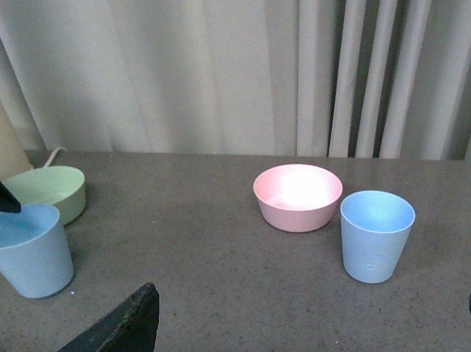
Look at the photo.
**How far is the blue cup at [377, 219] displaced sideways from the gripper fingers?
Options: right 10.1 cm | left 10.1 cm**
right 10.1 cm

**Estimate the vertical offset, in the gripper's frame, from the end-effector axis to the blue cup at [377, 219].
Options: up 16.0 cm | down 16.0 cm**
down 16.0 cm

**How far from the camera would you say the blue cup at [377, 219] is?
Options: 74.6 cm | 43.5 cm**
43.5 cm

